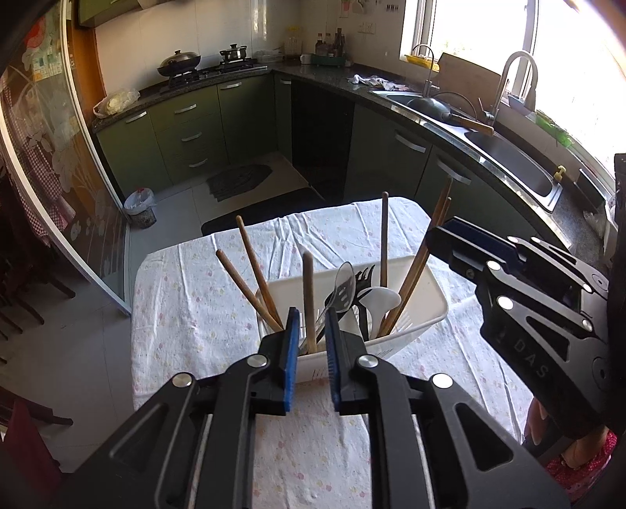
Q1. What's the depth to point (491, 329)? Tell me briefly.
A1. Somewhere near 0.076 m.

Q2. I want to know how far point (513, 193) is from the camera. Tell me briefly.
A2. About 0.426 m from the camera.

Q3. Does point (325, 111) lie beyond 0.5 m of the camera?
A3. Yes.

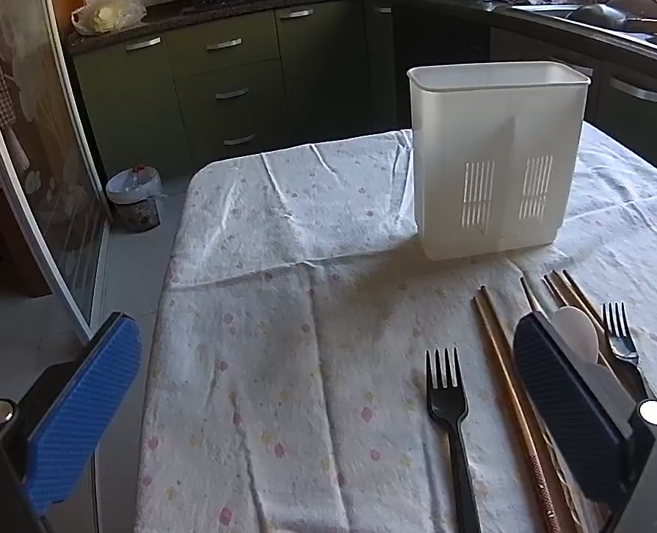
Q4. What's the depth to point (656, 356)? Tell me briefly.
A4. Somewhere near 0.272 m.

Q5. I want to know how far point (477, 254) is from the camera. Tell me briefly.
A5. About 0.388 m from the camera.

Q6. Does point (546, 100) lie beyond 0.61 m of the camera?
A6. No.

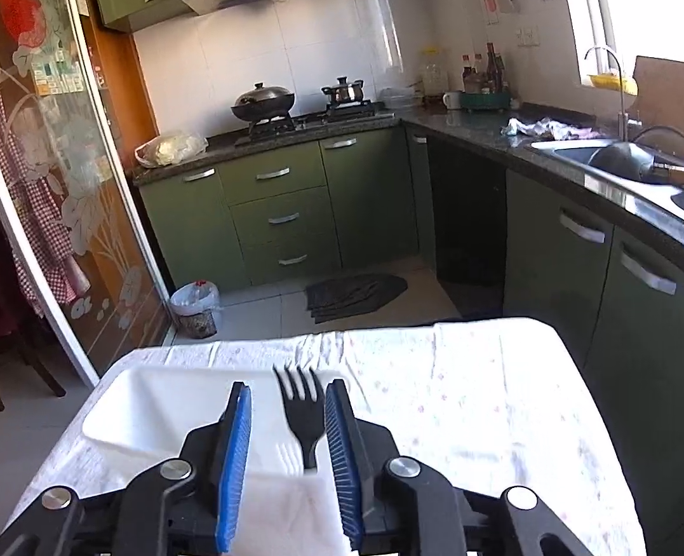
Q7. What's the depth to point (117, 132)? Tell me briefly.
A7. Somewhere near 1.537 m.

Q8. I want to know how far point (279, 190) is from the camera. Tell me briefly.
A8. About 1.743 m from the camera.

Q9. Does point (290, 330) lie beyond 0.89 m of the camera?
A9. Yes.

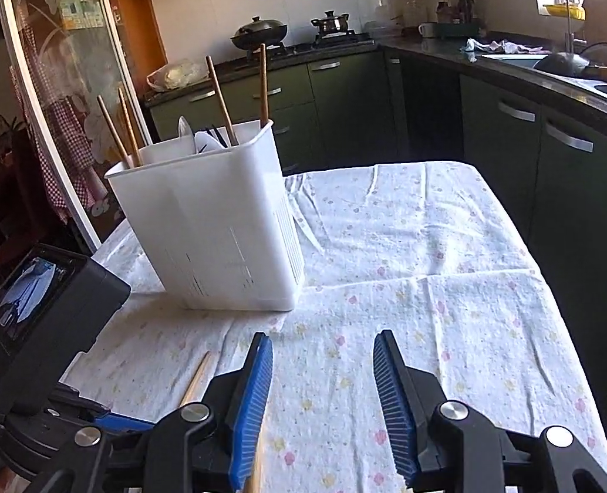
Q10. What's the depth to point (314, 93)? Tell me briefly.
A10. Somewhere near 1.757 m.

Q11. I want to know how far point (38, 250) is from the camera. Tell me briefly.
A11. About 0.173 m from the camera.

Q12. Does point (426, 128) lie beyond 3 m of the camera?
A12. No.

